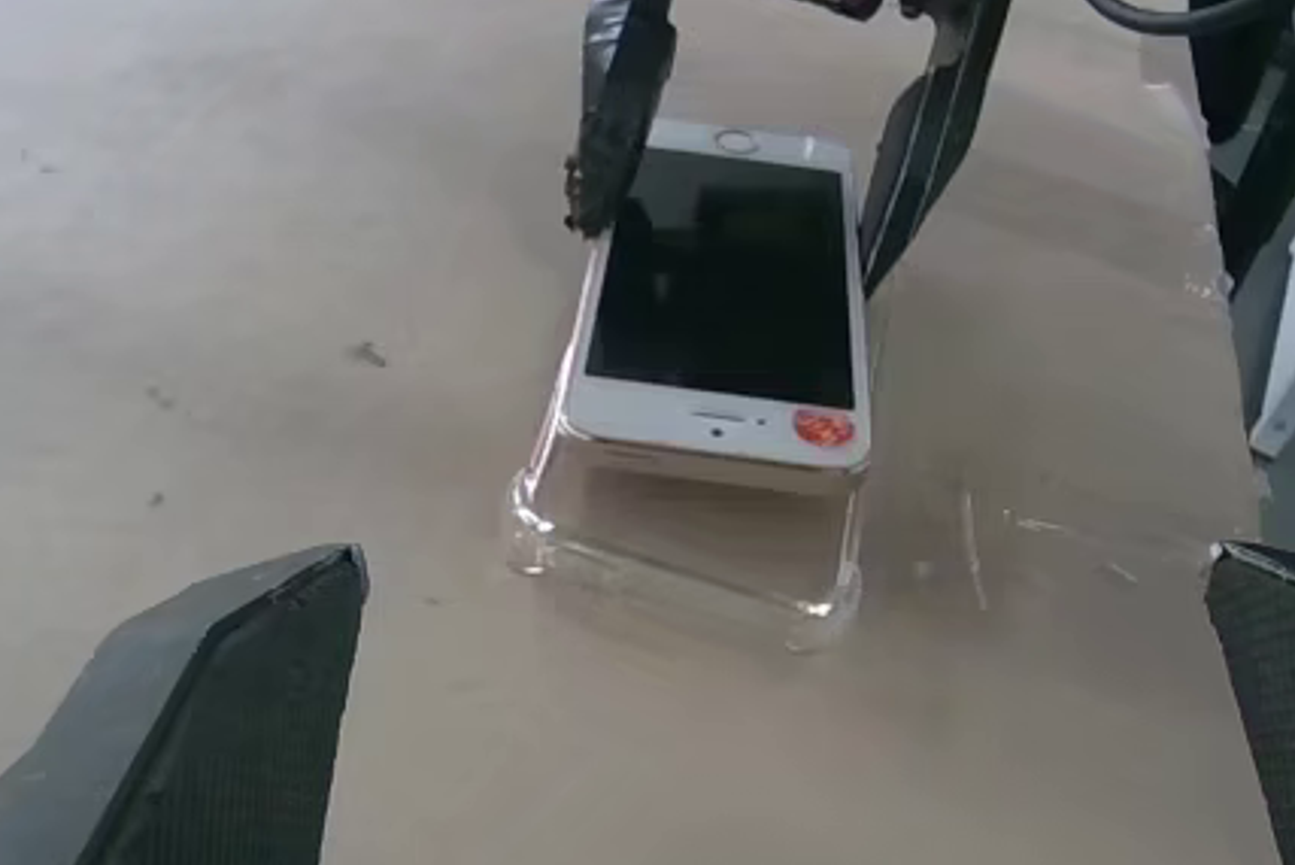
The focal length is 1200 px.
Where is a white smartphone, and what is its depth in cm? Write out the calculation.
Position in the image: (720, 368)
Opposite edges: (589, 284), (862, 322)
Size in the image = sqrt((862 - 589)^2 + (322 - 284)^2) = 276 px
Real size ≈ 5.5 cm
Depth = focal length * real size / size in the image = 1200 * 5.5 / 276 = 23.9 cm
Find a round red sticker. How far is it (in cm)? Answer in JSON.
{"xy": [829, 429], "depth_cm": 21.3}
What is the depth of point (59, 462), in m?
0.197
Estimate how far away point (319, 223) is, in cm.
25.8
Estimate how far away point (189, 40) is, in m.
0.300
